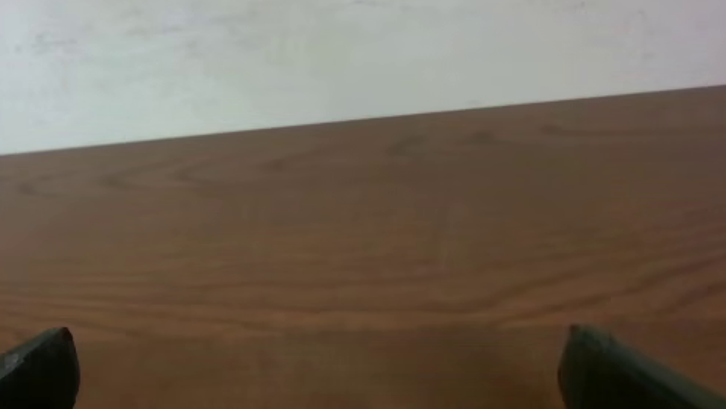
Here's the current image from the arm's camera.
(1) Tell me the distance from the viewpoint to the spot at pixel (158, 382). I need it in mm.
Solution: 303 mm
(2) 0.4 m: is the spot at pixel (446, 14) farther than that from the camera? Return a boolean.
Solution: True
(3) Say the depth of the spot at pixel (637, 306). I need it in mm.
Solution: 328 mm
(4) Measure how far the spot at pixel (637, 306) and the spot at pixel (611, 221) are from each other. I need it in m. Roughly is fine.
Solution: 0.09 m
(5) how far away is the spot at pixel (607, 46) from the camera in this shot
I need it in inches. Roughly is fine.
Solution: 22 in
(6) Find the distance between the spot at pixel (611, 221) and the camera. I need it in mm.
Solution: 404 mm
